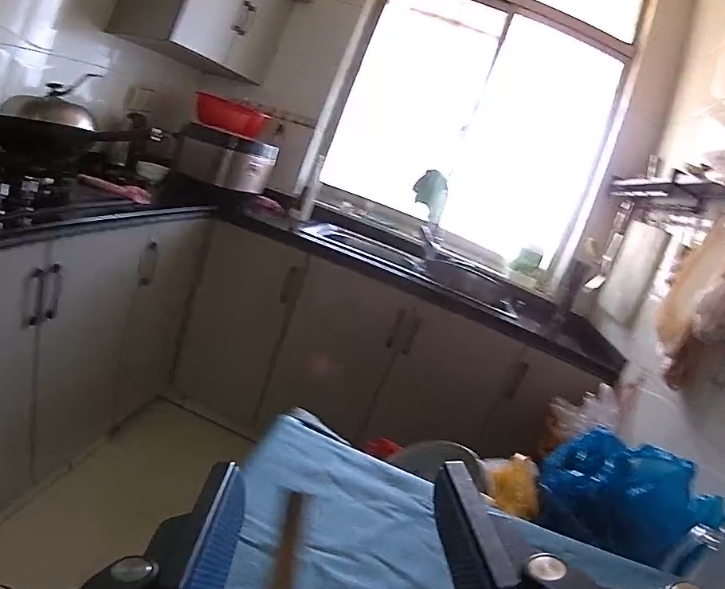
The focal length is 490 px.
Distance from camera: which is greater, pixel column 72, row 242 or pixel column 405, row 198?
It's pixel column 405, row 198.
Depth reading at pixel column 627, row 52?
Close to 1.79 m.
I need the actual distance from pixel column 72, row 242 to pixel column 627, row 52, not the on-screen one.
approx 2.25 m
Between pixel column 134, row 431 and pixel column 568, row 79, which is nearer the lens?
Pixel column 134, row 431, it seems.
